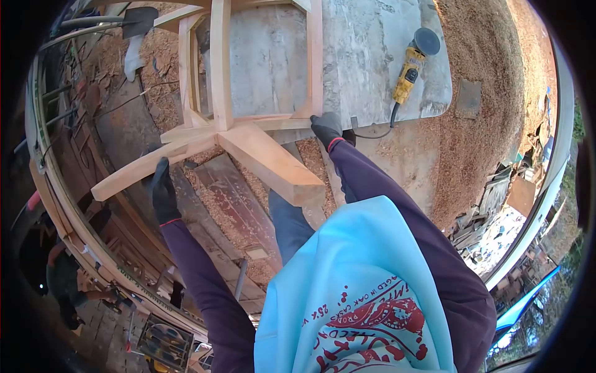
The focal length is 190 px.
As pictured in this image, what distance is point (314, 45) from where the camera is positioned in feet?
1.47

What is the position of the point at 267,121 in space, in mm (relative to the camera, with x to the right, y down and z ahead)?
(-101, -198, 575)

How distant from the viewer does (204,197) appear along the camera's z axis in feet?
4.06

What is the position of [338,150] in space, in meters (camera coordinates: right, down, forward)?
(0.091, -0.075, 0.429)

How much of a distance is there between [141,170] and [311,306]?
40.9 cm

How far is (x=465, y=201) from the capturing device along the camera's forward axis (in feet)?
4.28

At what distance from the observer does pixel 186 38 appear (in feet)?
1.33

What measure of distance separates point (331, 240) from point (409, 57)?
0.60m

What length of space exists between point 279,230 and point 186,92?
22.55 inches

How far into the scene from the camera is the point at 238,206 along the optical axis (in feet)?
4.24

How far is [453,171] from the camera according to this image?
106.2 cm

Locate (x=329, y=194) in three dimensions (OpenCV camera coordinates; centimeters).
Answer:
(20.5, 7.4, 128.0)

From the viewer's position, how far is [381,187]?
1.038 ft

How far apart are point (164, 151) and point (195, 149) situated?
80 millimetres

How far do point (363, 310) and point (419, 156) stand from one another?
120.3 cm

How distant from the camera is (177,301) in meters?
1.71

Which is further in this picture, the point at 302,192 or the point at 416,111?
the point at 416,111

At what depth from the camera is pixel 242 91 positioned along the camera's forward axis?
580mm

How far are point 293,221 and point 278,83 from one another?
46.5 centimetres
